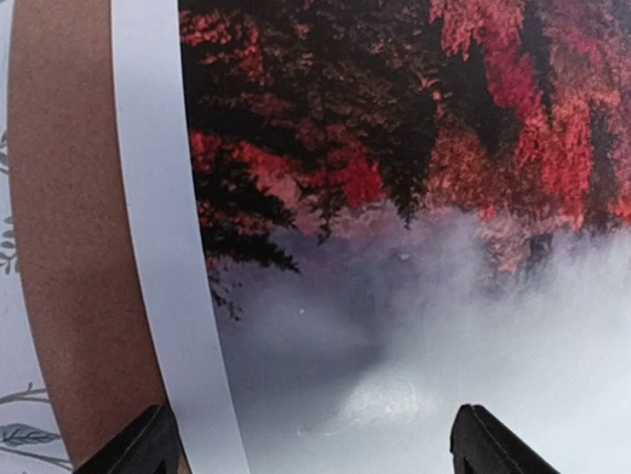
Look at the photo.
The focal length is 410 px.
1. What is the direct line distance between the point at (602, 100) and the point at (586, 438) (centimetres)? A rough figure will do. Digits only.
16
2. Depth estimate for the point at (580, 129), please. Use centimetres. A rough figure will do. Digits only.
13
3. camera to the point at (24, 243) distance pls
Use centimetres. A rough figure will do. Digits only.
8
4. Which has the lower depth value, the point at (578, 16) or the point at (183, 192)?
point at (183, 192)
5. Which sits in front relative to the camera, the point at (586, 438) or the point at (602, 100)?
point at (602, 100)
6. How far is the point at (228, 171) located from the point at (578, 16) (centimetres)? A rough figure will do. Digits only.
15
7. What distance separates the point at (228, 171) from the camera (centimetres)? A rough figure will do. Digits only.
9
